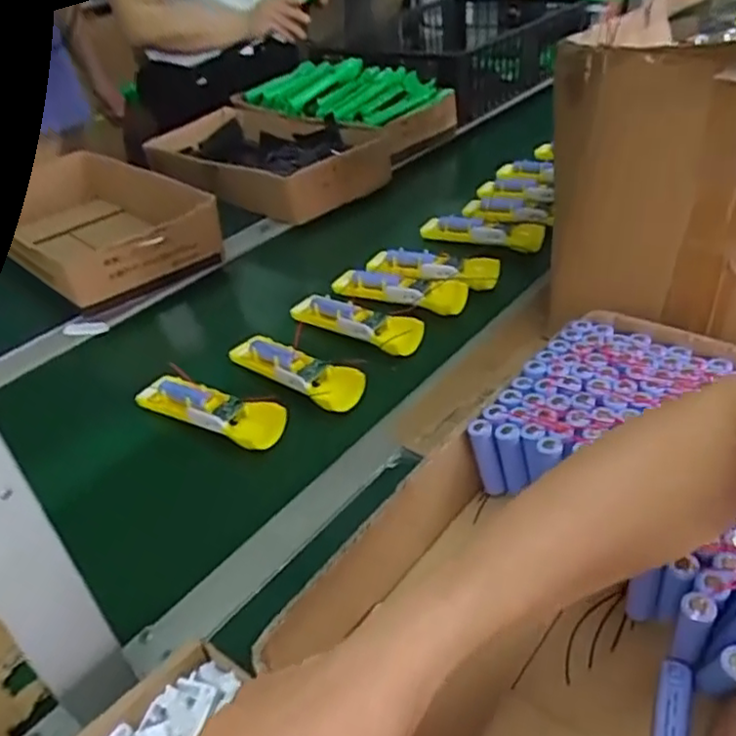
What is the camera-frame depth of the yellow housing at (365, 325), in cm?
72.4
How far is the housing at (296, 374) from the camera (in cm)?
67.0
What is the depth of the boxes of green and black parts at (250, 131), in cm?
108.8
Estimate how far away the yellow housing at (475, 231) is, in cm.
86.0
